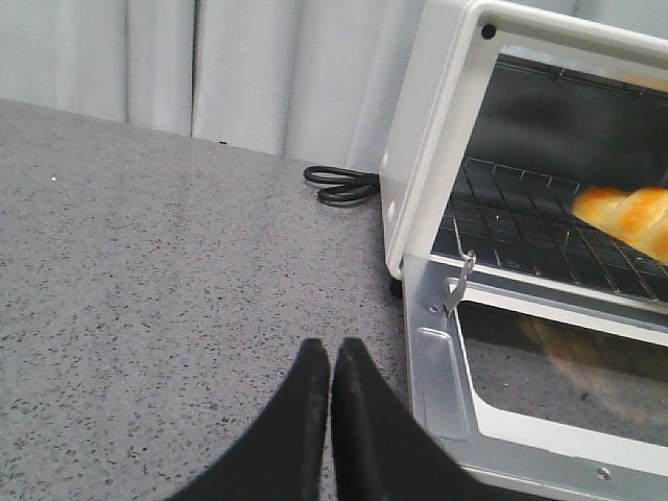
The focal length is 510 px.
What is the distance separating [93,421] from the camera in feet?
0.774

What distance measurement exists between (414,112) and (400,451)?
330mm

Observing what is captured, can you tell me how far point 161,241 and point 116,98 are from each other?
27.6 centimetres

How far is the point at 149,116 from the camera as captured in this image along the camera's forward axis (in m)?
0.591

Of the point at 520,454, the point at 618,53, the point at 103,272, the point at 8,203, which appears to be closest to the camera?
the point at 520,454

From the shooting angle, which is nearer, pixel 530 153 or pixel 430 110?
pixel 430 110

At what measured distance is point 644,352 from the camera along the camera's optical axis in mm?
373

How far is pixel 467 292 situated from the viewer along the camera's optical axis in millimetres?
324

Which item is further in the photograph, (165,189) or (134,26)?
(134,26)

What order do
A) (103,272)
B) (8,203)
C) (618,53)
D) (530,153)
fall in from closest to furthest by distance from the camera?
(618,53) < (103,272) < (8,203) < (530,153)

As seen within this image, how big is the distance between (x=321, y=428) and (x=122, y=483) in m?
0.169

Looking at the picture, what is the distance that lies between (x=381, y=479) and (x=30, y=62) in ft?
2.110

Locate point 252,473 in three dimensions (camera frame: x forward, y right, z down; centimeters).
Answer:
(6.2, -1.0, 3.0)

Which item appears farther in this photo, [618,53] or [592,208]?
[592,208]

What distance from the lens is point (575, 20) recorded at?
27.2cm

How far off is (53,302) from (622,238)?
363 millimetres

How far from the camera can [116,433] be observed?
0.233 metres

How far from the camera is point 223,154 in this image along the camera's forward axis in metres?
0.569

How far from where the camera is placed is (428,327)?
28.3 cm

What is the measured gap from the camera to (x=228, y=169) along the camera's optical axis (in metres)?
0.533

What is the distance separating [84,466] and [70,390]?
45 mm

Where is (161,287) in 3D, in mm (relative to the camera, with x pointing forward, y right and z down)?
(334, -113, 39)

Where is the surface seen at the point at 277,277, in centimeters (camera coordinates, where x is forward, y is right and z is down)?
(37.2, -4.2, 3.6)
